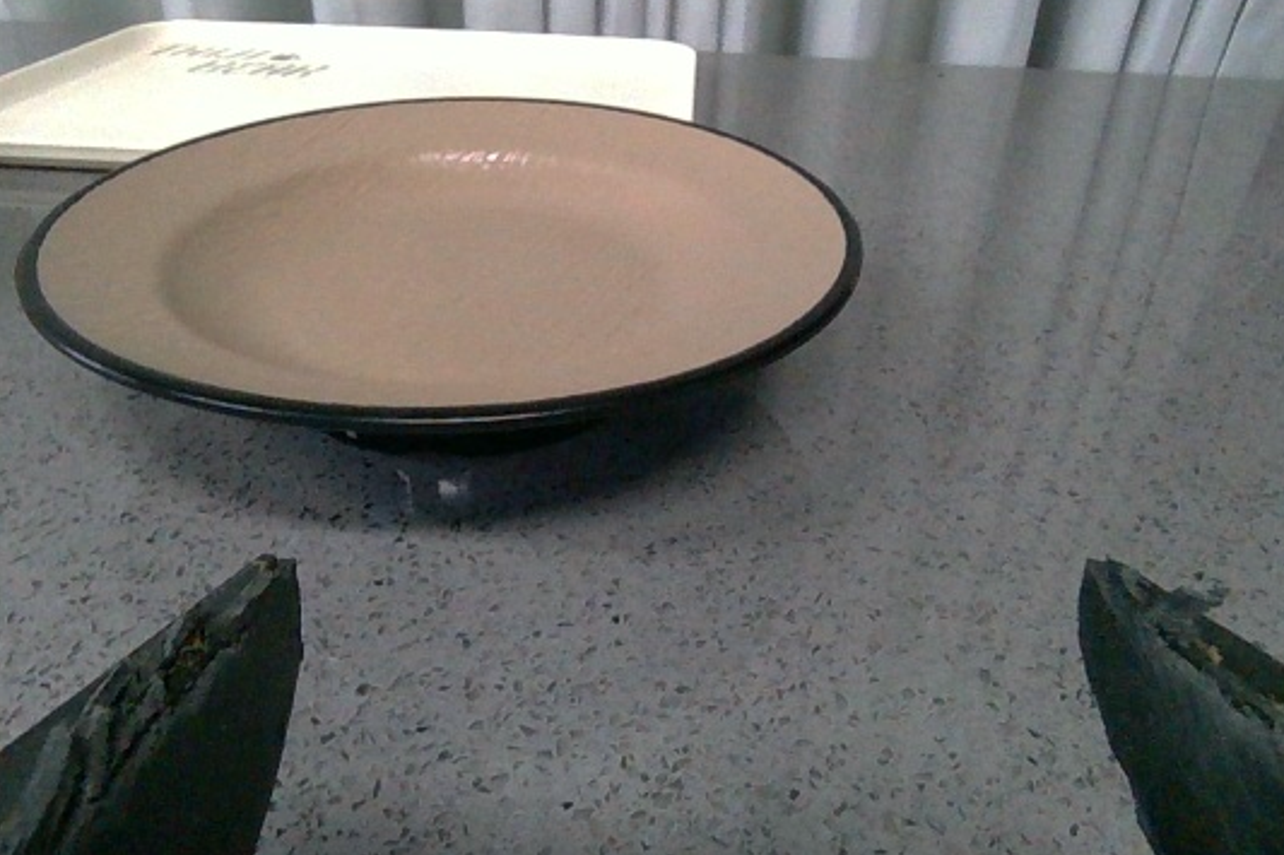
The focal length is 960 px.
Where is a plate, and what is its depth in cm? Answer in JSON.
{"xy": [442, 263], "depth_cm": 31.3}
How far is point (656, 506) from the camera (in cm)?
23.4
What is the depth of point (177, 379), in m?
0.187
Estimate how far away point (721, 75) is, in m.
0.625
